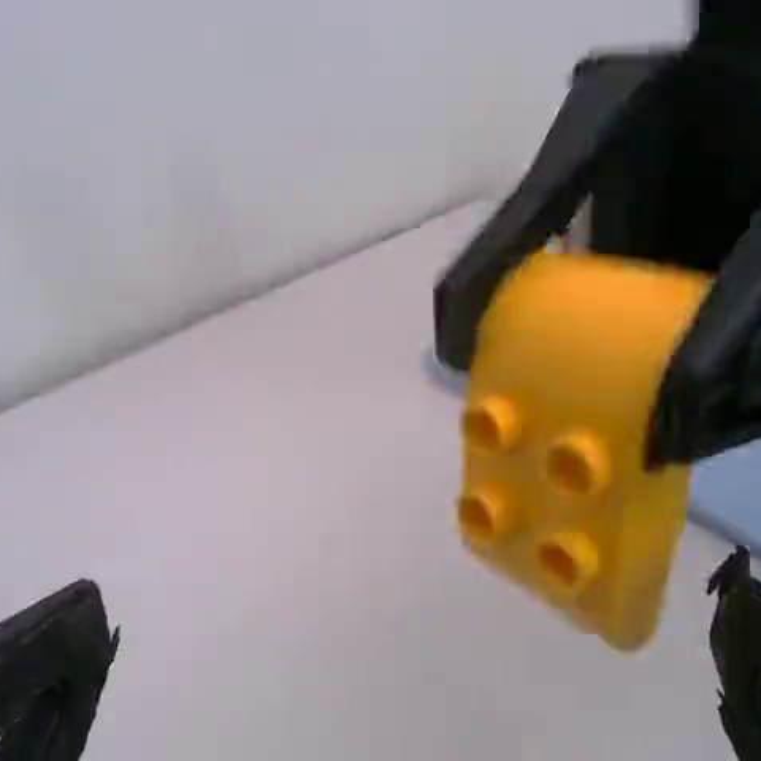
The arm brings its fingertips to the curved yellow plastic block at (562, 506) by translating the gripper 2 cm to the right, 2 cm up and 0 cm forward.
